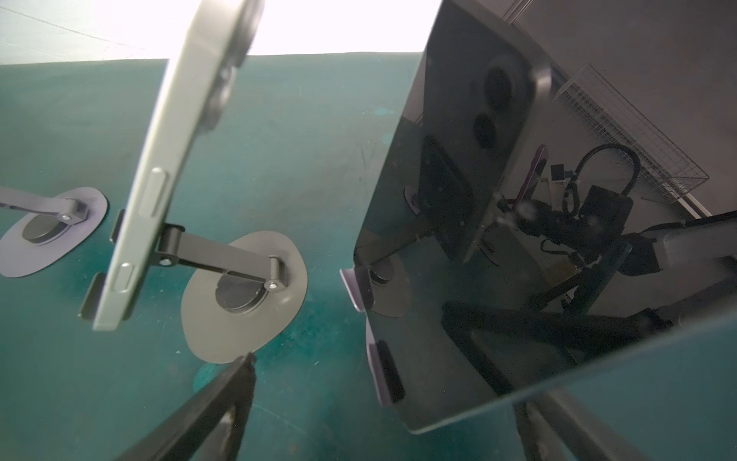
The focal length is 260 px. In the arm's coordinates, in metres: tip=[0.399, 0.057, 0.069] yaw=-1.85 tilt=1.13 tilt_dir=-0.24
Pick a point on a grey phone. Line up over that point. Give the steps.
Grey phone: at (160, 179)
Going straight down, the gripper lands at: (386, 394)
Offset right in the image ≈ -0.054 m
Offset up in the image ≈ 0.031 m
Image right, in the arm's axes = (cos(yaw), sin(yaw)) = (cos(-1.85), sin(-1.85)) = (-0.276, -0.961)
Image up, in the arm's axes = (-sin(yaw), cos(yaw)) = (0.961, -0.276)
Move = offset right · image right + offset up · image up = -0.054 · (-0.276, -0.961) + 0.031 · (0.961, -0.276) = (0.045, 0.043) m
Goal = tip + move = (0.399, 0.057) + (0.045, 0.043) = (0.444, 0.100) m
Length of the move = √(0.045² + 0.043²) = 0.062 m
Lined up before moving (within 0.02 m)? 0.062 ≥ 0.02, so no
